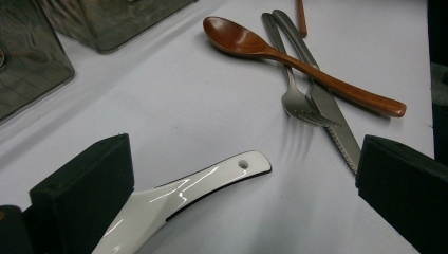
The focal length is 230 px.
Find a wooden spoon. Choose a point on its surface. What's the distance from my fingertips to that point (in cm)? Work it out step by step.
Where the fingertips would meet: at (243, 142), depth: about 11.4 cm
Wooden spoon: at (234, 39), depth: about 20.9 cm
Ahead = object depth - fingertip depth = 20.9 - 11.4 = 9.5 cm
Right of the fingertips: about 0.0 cm
Down from the fingertips: about -8.7 cm
Straight-line distance = sqrt(ahead^2 + right^2 + down^2) = sqrt(9.5^2 + 0.0^2 + (-8.7)^2) = 12.9 cm
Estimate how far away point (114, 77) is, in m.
0.185
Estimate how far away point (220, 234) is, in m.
0.118
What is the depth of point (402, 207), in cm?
6.9
